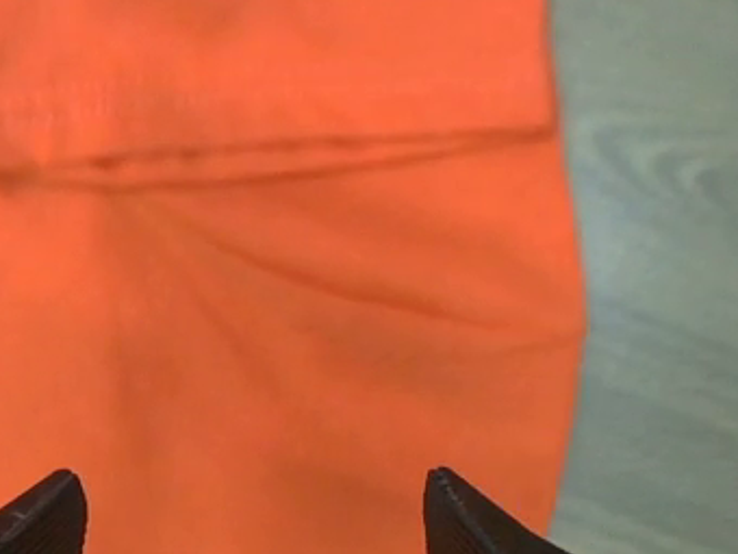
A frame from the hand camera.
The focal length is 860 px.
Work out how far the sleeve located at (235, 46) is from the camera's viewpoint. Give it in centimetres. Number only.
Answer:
22.7
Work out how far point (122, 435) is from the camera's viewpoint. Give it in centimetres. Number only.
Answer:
23.1
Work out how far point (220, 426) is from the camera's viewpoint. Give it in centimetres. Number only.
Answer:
23.2
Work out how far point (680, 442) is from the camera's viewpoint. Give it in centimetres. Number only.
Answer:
23.4
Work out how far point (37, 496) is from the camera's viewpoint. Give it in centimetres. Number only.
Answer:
12.3
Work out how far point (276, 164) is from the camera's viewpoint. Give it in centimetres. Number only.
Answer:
22.8
